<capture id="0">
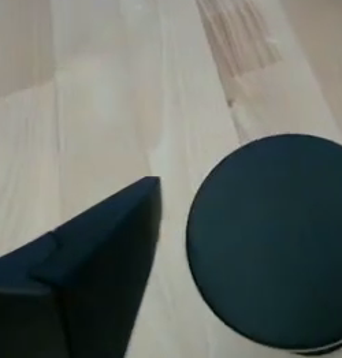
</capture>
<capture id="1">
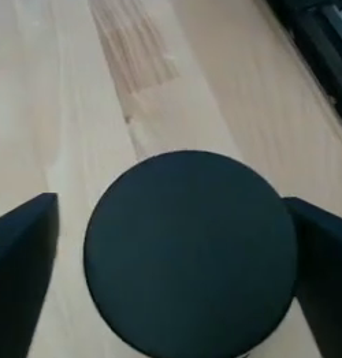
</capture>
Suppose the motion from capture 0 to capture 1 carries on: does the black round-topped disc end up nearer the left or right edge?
Left
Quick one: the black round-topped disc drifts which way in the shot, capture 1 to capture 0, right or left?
Right
